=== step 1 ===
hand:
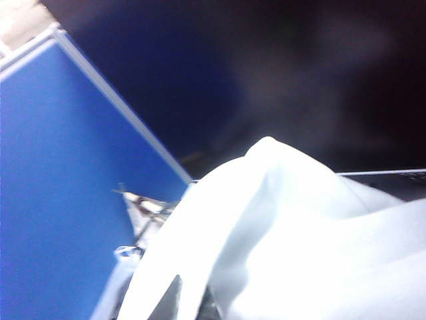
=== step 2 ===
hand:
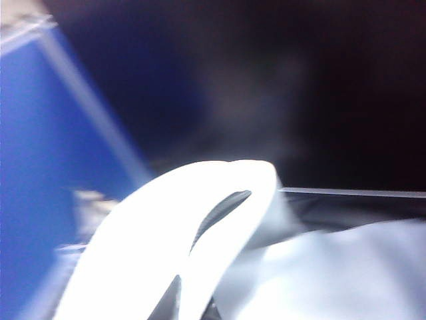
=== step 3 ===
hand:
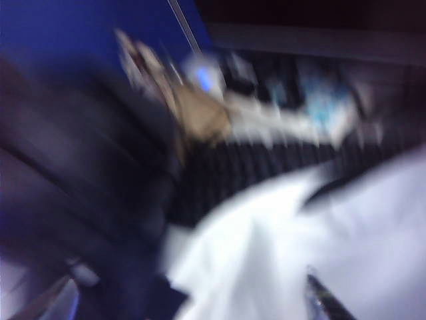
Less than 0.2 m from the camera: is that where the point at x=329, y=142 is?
No

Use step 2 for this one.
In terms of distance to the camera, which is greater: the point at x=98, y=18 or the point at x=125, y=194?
The point at x=125, y=194

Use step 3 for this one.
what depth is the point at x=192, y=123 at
Approx. 0.444 m

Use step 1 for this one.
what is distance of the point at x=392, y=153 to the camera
Approx. 0.295 m

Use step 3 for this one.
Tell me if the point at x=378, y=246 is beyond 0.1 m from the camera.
Yes

